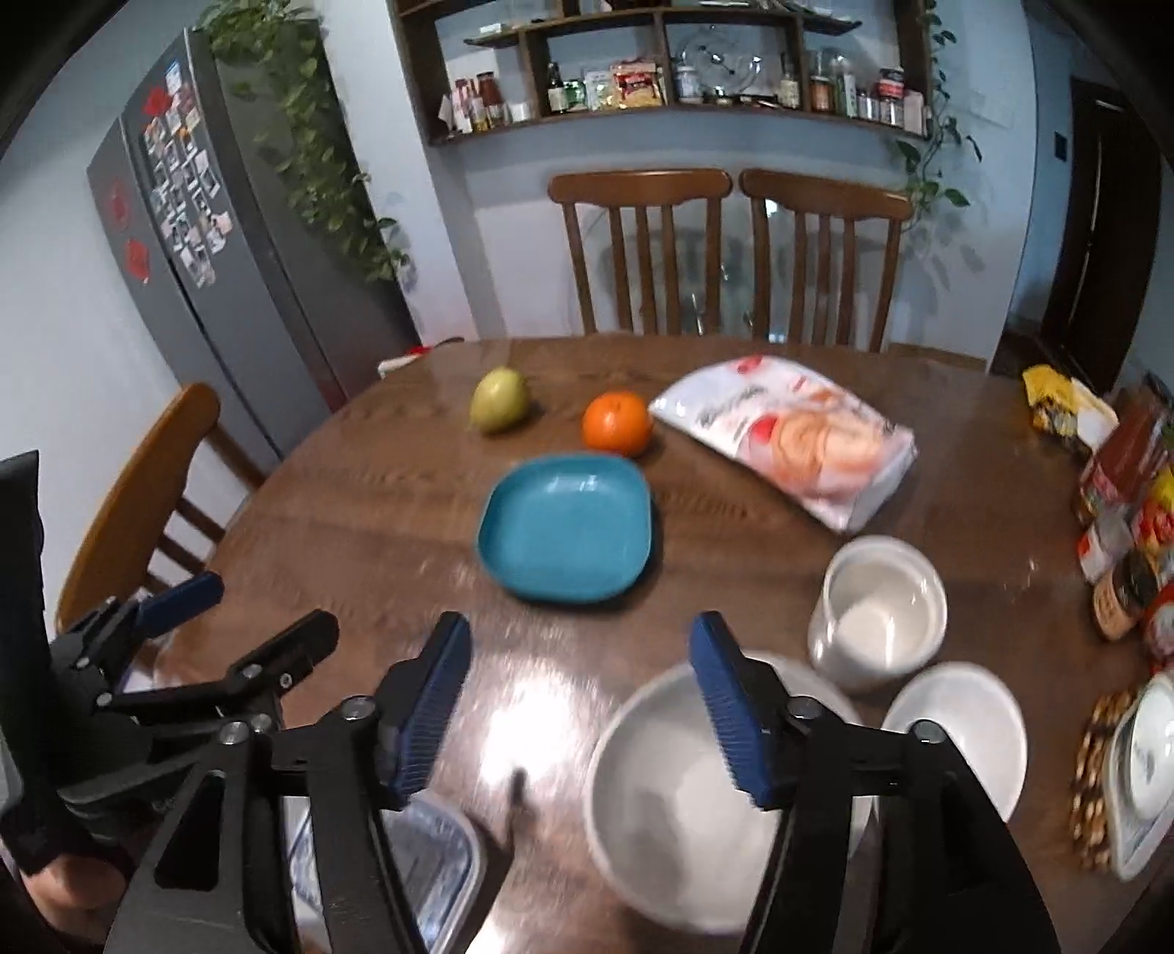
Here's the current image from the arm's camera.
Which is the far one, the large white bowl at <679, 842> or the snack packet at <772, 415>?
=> snack packet
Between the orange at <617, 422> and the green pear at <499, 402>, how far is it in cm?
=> 12.4
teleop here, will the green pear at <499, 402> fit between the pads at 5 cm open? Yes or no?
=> no
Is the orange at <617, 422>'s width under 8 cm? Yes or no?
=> yes
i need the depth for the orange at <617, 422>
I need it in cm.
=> 36.9
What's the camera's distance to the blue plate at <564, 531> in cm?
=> 35.3
